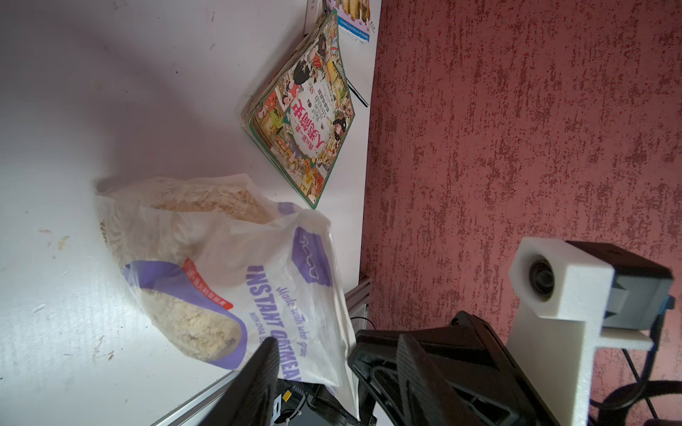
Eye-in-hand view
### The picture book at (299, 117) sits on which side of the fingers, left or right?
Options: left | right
left

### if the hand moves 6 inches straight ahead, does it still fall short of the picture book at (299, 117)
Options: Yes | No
Yes

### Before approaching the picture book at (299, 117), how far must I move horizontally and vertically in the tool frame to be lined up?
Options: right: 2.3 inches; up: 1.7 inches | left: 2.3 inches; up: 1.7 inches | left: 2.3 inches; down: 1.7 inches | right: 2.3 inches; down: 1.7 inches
left: 2.3 inches; up: 1.7 inches

